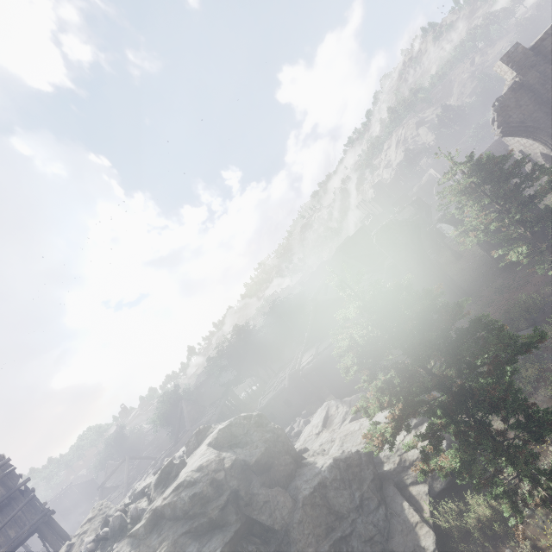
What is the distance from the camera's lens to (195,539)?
854 centimetres

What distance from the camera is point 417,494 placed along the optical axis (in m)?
9.51

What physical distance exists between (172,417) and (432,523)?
47.4 meters

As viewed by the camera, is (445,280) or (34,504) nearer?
(34,504)

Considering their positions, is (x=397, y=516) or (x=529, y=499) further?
(x=397, y=516)

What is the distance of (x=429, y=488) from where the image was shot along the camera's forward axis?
951 centimetres

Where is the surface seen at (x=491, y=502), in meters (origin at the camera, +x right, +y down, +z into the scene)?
(6.28, 6.61, 8.05)

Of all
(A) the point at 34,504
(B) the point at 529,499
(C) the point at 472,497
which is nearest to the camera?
(B) the point at 529,499

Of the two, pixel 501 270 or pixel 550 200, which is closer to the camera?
pixel 501 270

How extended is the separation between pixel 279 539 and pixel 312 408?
56.9 ft

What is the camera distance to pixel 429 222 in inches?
1970

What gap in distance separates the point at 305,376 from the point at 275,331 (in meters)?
22.4

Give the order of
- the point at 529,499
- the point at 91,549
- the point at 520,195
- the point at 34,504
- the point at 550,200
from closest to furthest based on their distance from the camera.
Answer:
the point at 529,499
the point at 91,549
the point at 520,195
the point at 34,504
the point at 550,200

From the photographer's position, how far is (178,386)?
154 ft

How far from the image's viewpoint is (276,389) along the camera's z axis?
2989 cm

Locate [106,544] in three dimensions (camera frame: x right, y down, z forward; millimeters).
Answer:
(-5978, 9476, 9734)

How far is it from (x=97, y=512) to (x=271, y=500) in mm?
9441

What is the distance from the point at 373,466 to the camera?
36.3 feet

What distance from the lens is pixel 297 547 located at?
863cm

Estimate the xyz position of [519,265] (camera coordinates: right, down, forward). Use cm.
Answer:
(1710, -76, 1938)

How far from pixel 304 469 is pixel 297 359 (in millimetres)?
23087

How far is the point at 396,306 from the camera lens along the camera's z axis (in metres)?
7.54

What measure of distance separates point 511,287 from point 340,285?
16758 mm
